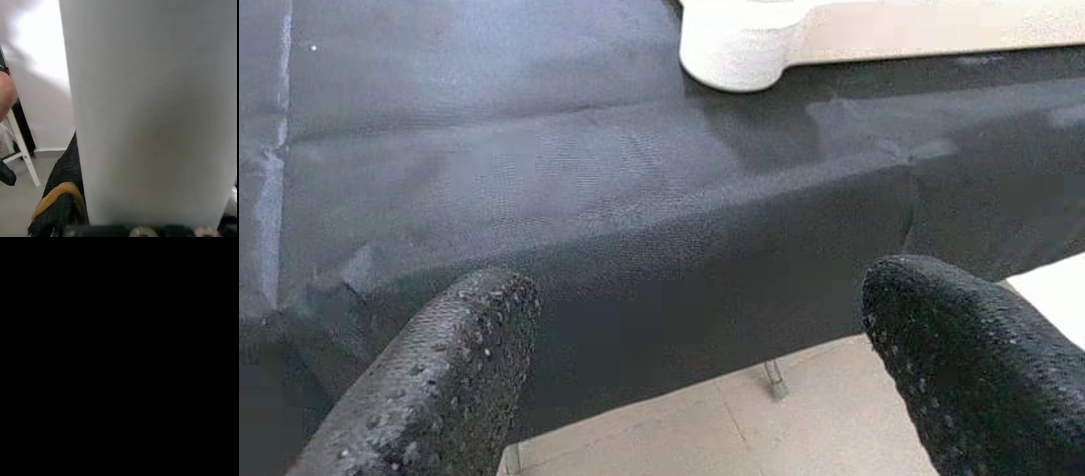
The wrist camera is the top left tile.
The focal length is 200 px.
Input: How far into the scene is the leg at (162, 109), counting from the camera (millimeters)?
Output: Approximately 46 mm.
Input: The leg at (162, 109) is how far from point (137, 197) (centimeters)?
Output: Approximately 3.0 cm.
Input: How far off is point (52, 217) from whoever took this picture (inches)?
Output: Approximately 2.5 in.
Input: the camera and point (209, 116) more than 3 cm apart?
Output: Yes.
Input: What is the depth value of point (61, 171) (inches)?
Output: Approximately 2.7 in.
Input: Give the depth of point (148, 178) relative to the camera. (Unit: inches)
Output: Approximately 2.2 in.
